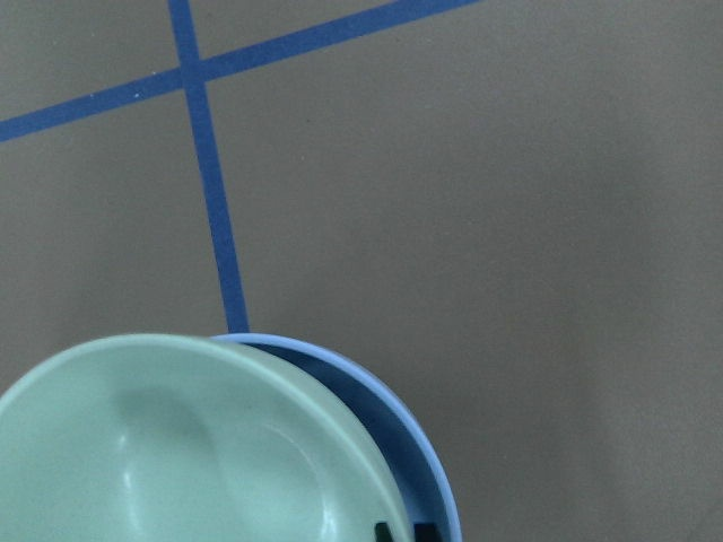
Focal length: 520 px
Operator: I want to know how far the surface at (x=260, y=64) is from the camera. Use cm.
Robot: 22.9 cm
Operator: please estimate depth for the green bowl at (x=170, y=452)
Use cm.
Robot: 18.9 cm
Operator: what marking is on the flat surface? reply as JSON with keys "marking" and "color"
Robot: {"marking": "crossing straight lines", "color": "blue"}
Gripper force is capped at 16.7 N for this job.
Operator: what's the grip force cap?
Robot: 16.7 N
Operator: Relative to the camera, is the surface at (x=19, y=234) farther off than the surface at (x=478, y=212)?
Robot: yes
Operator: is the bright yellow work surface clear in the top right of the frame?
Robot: It's clear there, but the surface is grey, not yellow.
Operator: How far away does the surface at (x=255, y=206) sit from the point where this was shot? Use cm.
Robot: 22.9 cm
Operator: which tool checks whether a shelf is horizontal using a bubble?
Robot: a spirit level
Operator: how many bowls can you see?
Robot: two
